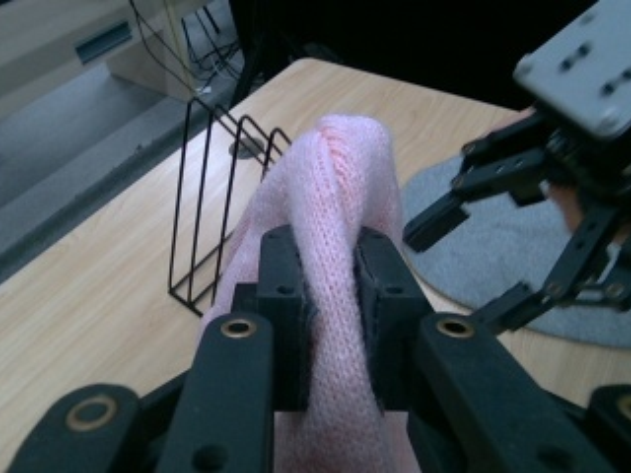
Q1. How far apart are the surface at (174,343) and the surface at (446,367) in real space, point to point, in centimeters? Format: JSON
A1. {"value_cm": 37.4}

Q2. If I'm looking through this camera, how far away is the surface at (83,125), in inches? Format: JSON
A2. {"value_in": 66.0}

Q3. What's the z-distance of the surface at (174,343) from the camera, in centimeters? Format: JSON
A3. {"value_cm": 39.6}

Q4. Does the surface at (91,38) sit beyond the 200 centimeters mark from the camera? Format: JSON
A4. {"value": false}

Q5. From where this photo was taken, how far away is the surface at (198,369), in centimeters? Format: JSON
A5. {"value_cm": 6.1}

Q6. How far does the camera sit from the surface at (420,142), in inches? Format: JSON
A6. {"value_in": 22.6}

